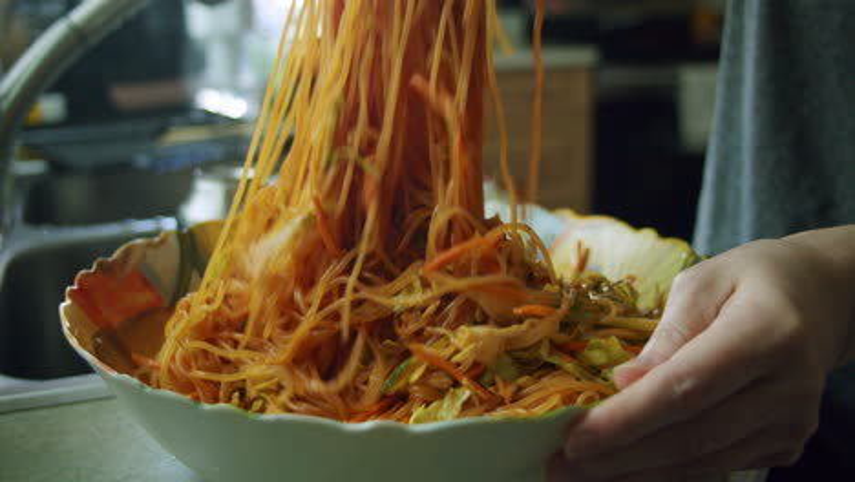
What's the actual width across the shredded carrot near (448, 369)?
Answer: 0.5 centimetres.
